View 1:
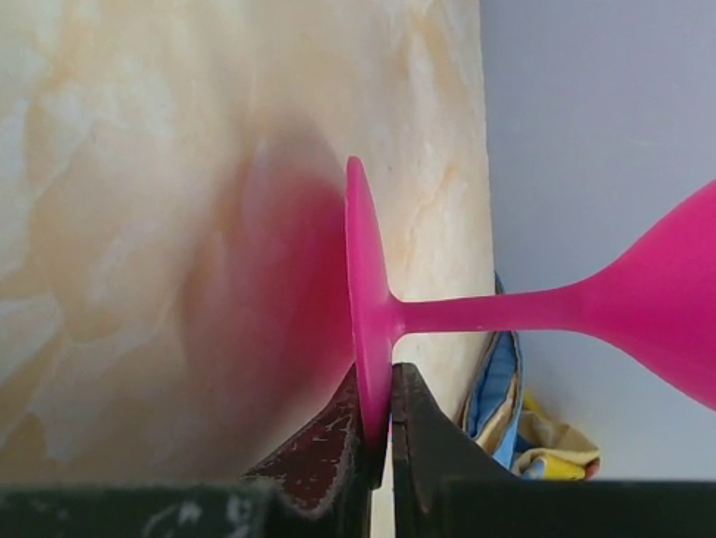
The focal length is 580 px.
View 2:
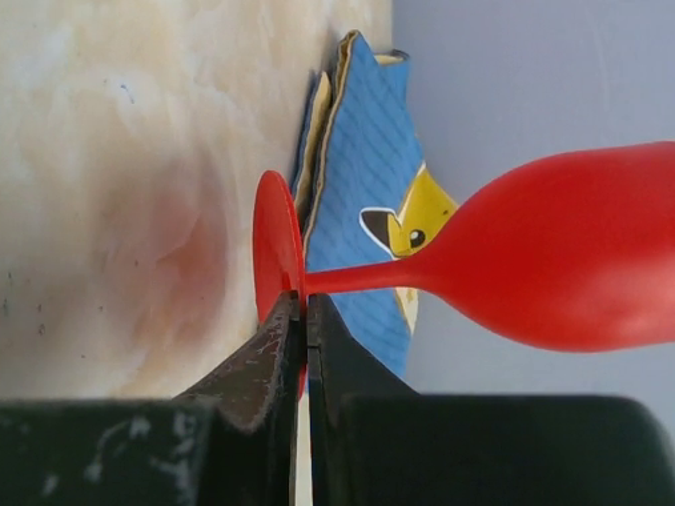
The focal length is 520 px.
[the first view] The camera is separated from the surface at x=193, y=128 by 103 millimetres.
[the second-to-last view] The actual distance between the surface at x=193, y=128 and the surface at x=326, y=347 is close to 68 millimetres.
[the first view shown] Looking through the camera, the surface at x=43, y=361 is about 81 millimetres away.
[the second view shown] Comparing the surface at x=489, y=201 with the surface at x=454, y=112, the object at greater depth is the surface at x=454, y=112.
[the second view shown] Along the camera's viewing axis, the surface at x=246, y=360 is 98 millimetres out.
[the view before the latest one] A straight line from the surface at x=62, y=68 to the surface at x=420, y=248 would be 139 millimetres long.
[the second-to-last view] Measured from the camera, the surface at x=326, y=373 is 152 millimetres away.
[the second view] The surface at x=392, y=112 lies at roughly 328 millimetres from the camera.
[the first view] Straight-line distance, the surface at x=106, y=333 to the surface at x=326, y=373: 71 millimetres.
